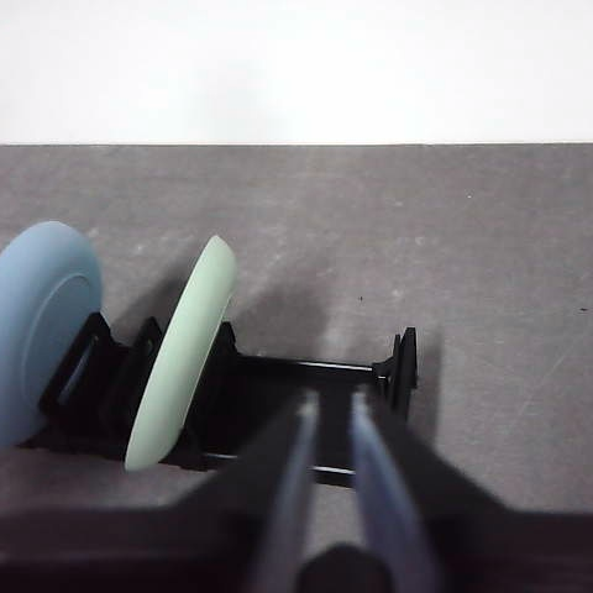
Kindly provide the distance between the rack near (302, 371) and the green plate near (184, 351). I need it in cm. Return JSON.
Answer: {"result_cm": 18.5}
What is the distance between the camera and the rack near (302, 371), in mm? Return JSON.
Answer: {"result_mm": 535}
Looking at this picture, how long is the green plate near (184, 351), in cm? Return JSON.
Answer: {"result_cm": 17.4}
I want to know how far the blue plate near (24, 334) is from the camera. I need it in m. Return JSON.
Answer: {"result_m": 0.415}
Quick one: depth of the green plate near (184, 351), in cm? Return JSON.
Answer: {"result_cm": 36.6}
